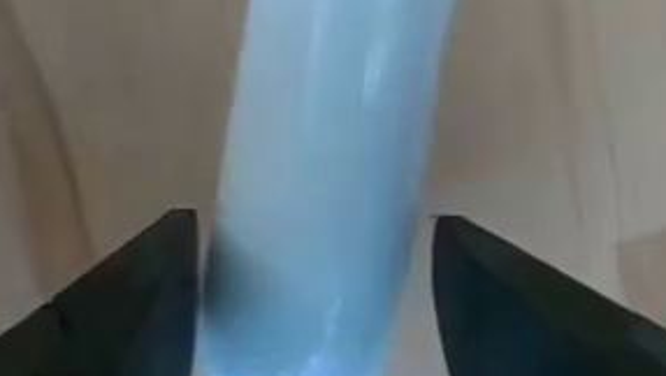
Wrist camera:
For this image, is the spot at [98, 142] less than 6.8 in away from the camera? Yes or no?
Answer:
Yes.
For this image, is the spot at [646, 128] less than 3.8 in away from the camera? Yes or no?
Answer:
No.
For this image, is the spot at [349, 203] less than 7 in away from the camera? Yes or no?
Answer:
Yes.
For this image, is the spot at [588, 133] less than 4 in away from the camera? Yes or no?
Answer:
No.
